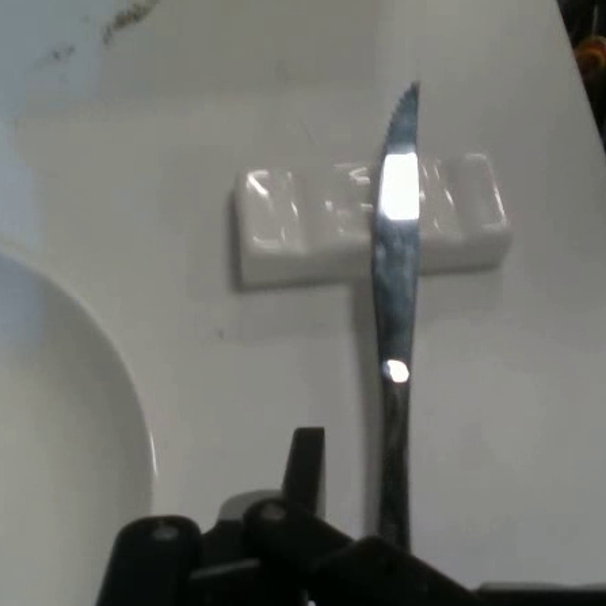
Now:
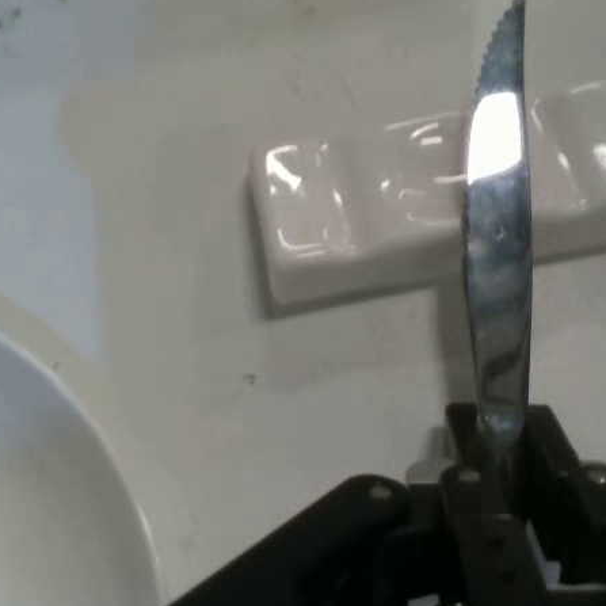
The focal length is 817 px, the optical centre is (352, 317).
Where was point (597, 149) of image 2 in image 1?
[475, 199]
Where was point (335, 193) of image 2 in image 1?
[294, 207]
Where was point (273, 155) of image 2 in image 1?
[252, 175]
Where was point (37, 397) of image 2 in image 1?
[72, 323]
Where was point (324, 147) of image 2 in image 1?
[289, 174]
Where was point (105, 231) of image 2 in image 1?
[124, 216]
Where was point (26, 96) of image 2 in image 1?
[74, 113]
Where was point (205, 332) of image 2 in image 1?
[190, 295]
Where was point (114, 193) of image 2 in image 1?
[133, 190]
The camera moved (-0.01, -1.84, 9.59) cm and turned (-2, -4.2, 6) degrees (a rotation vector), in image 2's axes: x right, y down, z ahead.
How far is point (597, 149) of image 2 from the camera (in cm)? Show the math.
Same point in image 1: (475, 199)
Lens distortion: small
Without the rotation = (475, 199) rotated by (2, 4.2, -6) degrees = (523, 152)
Parallax in x = 523 - 597 = -74 px
Pixels from centre = 523 - 352 = 171 px
Depth = (focal length * move right - pixels from centre * move ahead) / parallax = (817 * (-0.01) - 171 * 9.59) / (-74) = (-8.17 - 1639.89) / (-74) = -1648.06 / (-74) = 22.3 cm
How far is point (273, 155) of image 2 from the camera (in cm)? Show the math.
Same point in image 1: (252, 175)
Lens distortion: small
Without the rotation = (252, 175) rotated by (2, 4.2, -6) degrees = (296, 155)
Parallax in x = 296 - 273 = 23 px
Pixels from centre = 296 - 352 = -56 px
Depth = (focal length * move right - pixels from centre * move ahead) / parallax = (817 * (-0.01) - (-56) * 9.59) / 23 = (-8.17 - (-537.04)) / 23 = 528.87 / 23 = 23.0 cm
